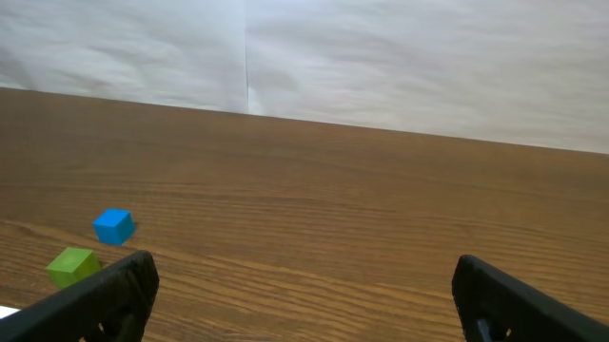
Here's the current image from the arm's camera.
Starting at the middle of the photo, does the path to the blue cube at [112, 224] head towards or away from the right border? Answer: away from
In the picture, is moving to the blue cube at [112, 224] from the centre a move towards or away from the left edge? Answer: towards
